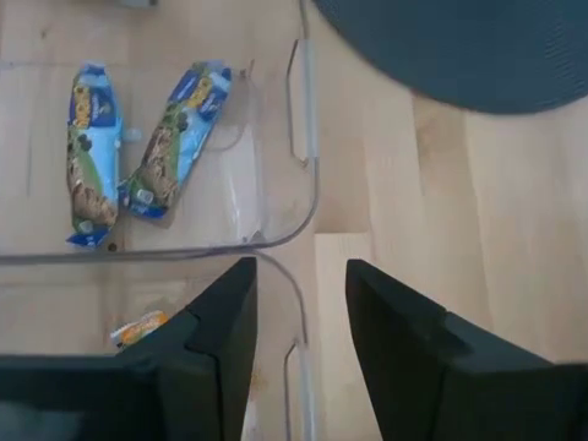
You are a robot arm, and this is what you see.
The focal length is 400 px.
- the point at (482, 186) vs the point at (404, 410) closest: the point at (404, 410)
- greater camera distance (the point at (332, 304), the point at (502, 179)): the point at (502, 179)
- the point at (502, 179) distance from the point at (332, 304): 18.6 centimeters
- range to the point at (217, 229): 29.2 centimeters
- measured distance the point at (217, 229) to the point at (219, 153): 6.0 centimeters
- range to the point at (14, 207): 26.2 centimeters
